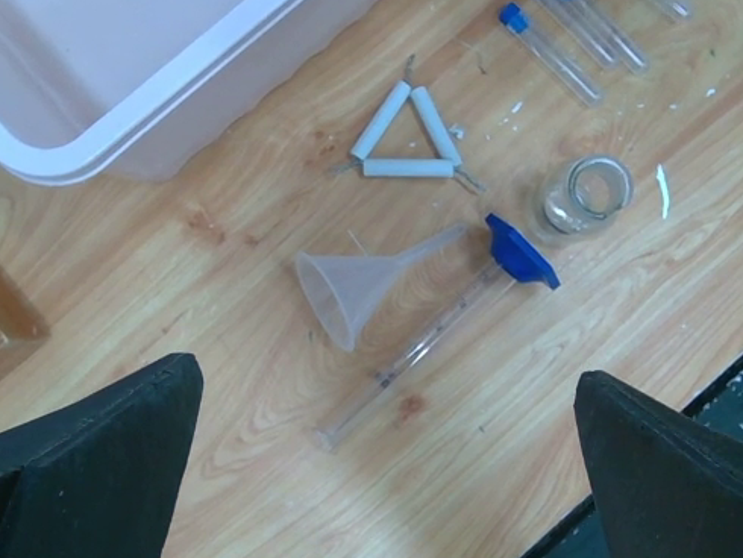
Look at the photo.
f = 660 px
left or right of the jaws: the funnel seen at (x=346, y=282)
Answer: left
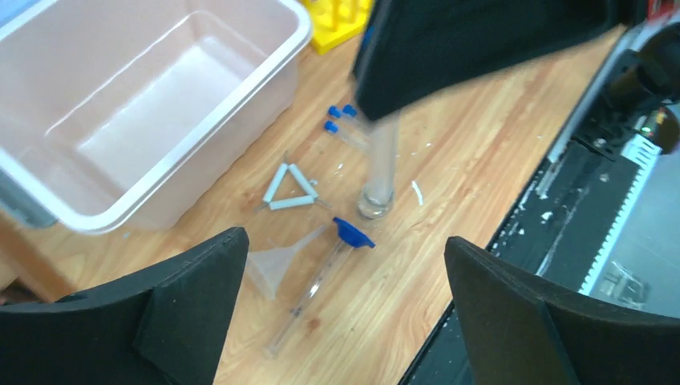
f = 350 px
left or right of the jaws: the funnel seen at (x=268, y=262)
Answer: left
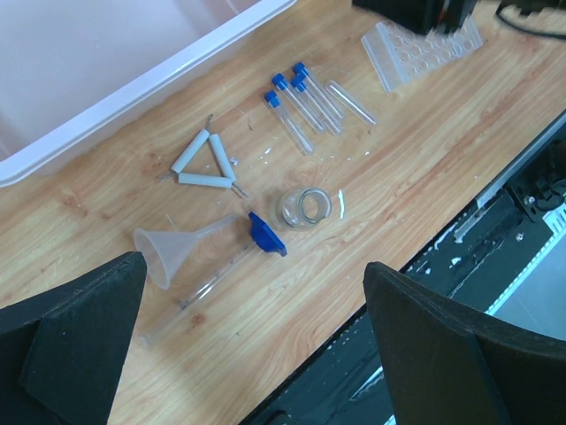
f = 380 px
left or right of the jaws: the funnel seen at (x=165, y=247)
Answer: left
